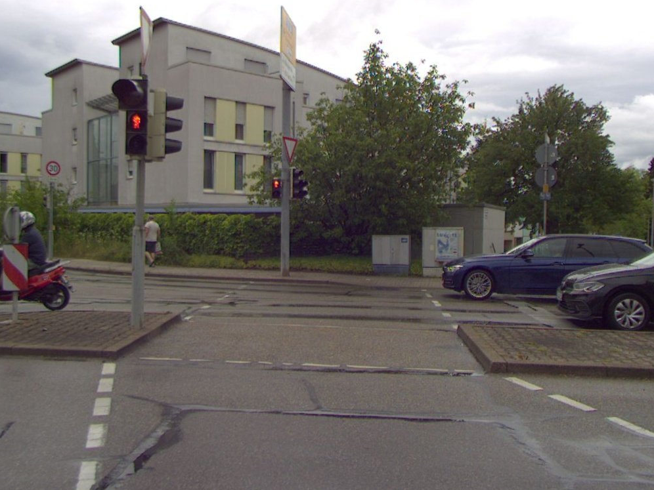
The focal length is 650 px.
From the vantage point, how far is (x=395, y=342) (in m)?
7.57

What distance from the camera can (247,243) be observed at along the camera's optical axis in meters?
21.7

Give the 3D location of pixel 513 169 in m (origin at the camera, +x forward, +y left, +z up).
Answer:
(40.73, -11.58, 4.54)

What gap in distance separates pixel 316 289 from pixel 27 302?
583 cm

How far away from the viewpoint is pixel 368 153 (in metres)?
19.4

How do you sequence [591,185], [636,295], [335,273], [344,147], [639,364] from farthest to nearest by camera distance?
1. [591,185]
2. [344,147]
3. [335,273]
4. [636,295]
5. [639,364]

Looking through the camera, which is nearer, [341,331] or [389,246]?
[341,331]

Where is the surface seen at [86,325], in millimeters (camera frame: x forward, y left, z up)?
(7263, 2745, -884)

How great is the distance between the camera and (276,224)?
876 inches

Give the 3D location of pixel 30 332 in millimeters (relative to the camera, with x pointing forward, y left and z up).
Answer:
(6805, 3180, -897)

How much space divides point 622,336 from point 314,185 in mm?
14262

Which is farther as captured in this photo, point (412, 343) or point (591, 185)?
point (591, 185)

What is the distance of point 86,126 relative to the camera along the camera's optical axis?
45.2 m

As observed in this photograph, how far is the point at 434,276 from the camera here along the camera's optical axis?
55.8 ft

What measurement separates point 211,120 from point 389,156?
18.6 metres

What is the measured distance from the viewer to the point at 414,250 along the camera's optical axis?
66.1 ft

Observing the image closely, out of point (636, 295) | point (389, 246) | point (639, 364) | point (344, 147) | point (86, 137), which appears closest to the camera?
point (639, 364)

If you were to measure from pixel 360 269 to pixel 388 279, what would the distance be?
153 centimetres

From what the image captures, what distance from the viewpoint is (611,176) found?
3959 centimetres

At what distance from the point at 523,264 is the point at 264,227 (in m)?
10.3

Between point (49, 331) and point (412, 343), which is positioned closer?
point (49, 331)

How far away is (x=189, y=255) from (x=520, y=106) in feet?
92.5

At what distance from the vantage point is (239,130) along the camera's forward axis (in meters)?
36.5
